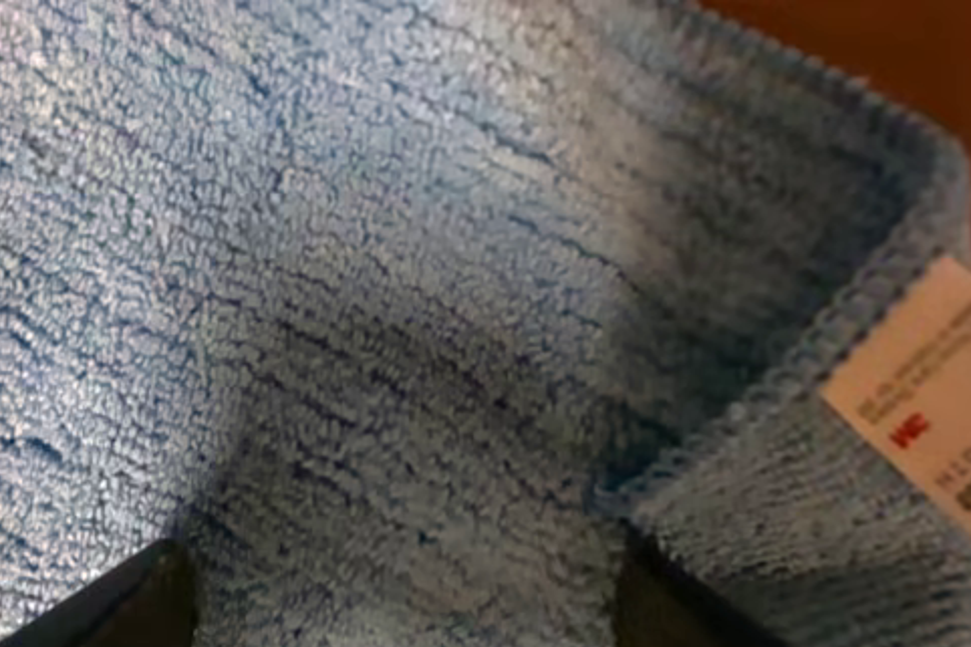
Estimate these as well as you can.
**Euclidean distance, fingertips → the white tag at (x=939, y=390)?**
8 cm

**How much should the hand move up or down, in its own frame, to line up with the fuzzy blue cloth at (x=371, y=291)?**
up: 4 cm

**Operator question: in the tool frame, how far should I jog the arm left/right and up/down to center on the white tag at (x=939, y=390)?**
right: 7 cm and up: 3 cm

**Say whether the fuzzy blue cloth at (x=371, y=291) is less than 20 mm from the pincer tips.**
nope

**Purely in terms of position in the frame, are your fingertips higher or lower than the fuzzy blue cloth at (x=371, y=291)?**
lower

